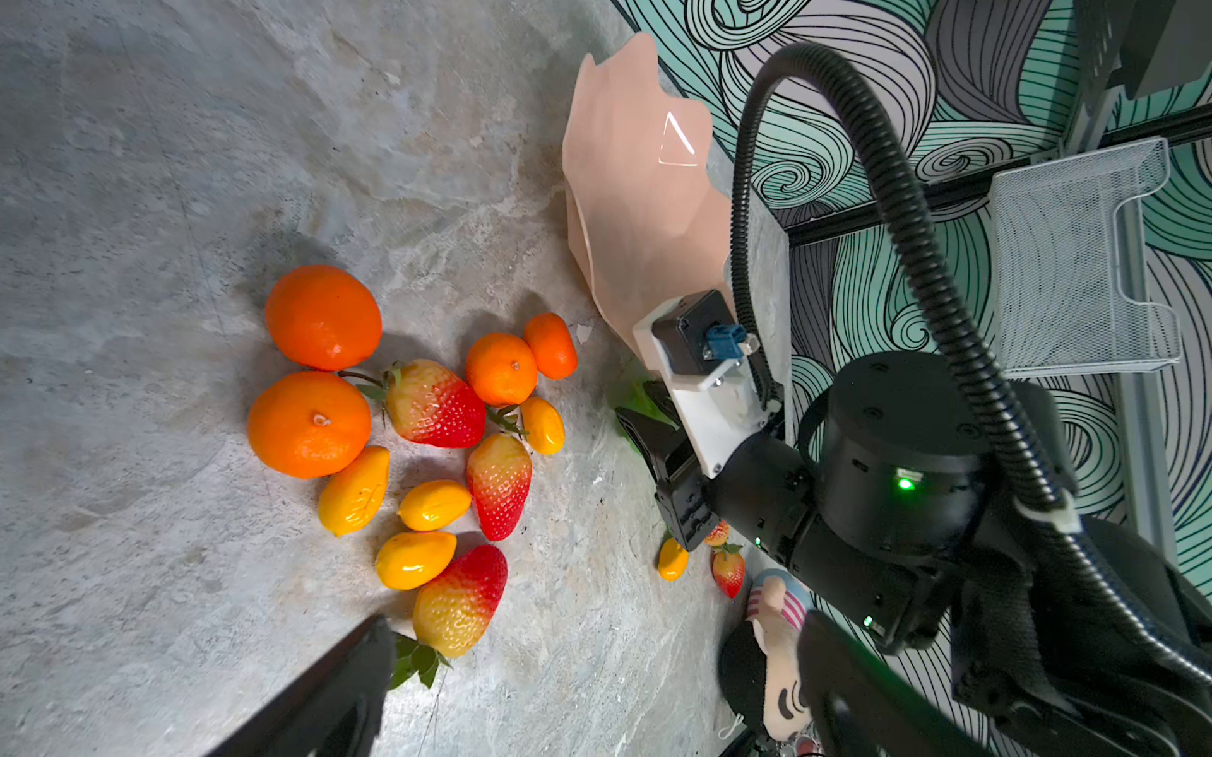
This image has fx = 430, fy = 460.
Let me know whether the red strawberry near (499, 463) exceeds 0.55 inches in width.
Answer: Yes.
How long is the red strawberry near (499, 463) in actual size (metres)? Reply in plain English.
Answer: The estimated length of the red strawberry near (499, 463) is 0.052 metres.
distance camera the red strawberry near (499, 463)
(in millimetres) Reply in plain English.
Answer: In camera coordinates, the red strawberry near (499, 463) has a depth of 241 millimetres.
